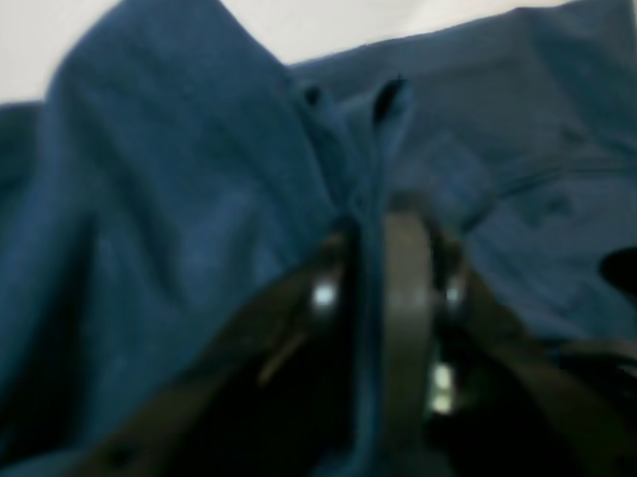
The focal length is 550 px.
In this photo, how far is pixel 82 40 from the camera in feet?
0.519

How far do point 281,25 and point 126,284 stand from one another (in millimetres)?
109

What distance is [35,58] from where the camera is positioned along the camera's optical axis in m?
0.154

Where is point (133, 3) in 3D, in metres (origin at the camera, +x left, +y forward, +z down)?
(0.051, 0.166, -0.065)

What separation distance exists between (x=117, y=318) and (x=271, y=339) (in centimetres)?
6.8

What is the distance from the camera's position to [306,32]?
0.203m

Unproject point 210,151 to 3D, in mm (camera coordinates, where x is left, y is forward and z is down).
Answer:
(29, 158, -24)

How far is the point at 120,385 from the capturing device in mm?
132

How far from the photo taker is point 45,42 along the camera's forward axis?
15.6 centimetres

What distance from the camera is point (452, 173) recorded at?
0.669ft

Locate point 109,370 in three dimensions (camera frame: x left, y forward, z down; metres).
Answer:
(0.049, 0.133, 0.032)

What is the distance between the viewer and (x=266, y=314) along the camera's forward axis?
91 millimetres

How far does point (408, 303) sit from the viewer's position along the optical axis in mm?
95

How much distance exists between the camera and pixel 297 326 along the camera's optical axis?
0.089 meters
